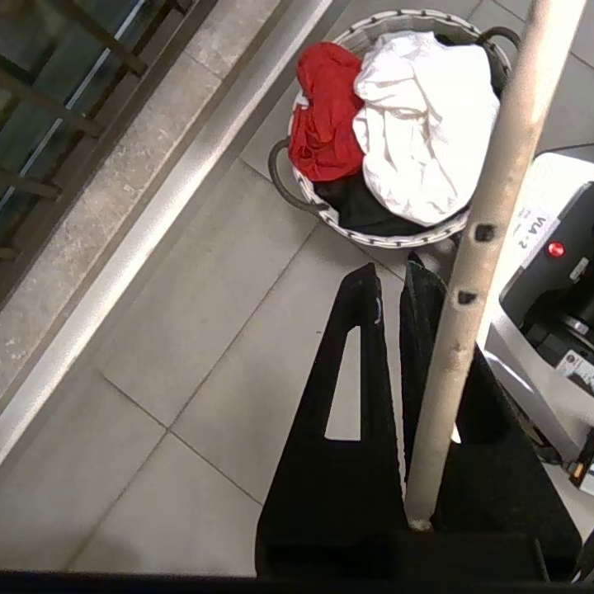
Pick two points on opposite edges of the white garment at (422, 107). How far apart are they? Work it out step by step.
Physical size ≈ 24.4 cm
Edge pixels: (393, 213), (440, 43)
Apparent size = sqrt((440 - 393)^2 + (213 - 43)^2) = 176 px
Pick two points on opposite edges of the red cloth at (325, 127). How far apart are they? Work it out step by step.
Physical size ≈ 20.5 cm
Edge pixels: (325, 42), (325, 181)
Apparent size = 181 - 42 = 139 px
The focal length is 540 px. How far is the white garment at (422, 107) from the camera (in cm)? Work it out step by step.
Depth = focal length * physical size / apparent size = 540 * 24.4 / 176 = 74.9 cm
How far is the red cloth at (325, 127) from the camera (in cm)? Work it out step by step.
Depth = focal length * physical size / apparent size = 540 * 20.5 / 139 = 79.6 cm
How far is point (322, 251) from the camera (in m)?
1.201
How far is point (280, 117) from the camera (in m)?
1.193
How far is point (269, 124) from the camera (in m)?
1.194
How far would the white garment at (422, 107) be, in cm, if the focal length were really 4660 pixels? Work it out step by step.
Depth = focal length * physical size / apparent size = 4660 * 24.4 / 176 = 646.0 cm
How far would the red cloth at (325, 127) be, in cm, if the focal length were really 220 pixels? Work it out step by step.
Depth = focal length * physical size / apparent size = 220 * 20.5 / 139 = 32.4 cm
